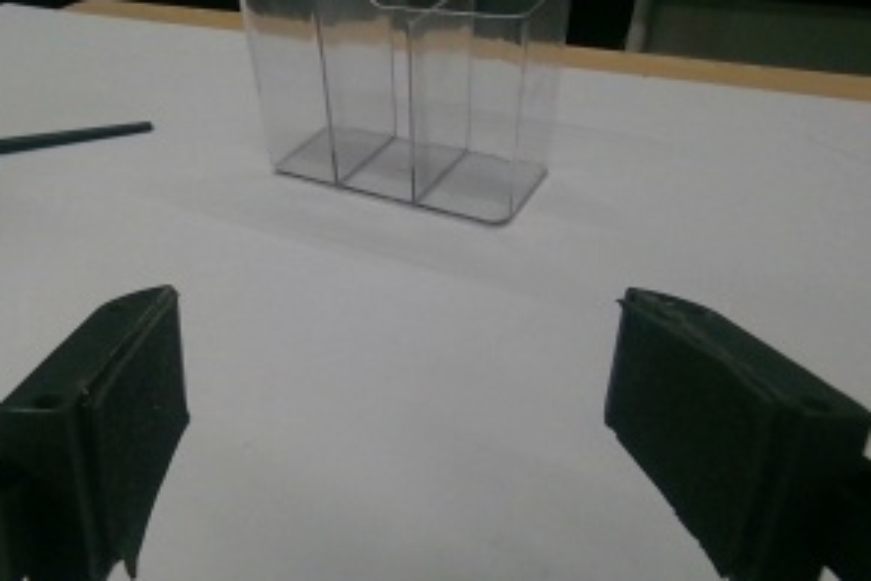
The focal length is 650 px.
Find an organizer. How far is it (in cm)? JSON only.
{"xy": [404, 45], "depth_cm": 24.2}
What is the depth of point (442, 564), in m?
0.164
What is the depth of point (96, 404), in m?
0.069
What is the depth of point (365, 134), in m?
0.277
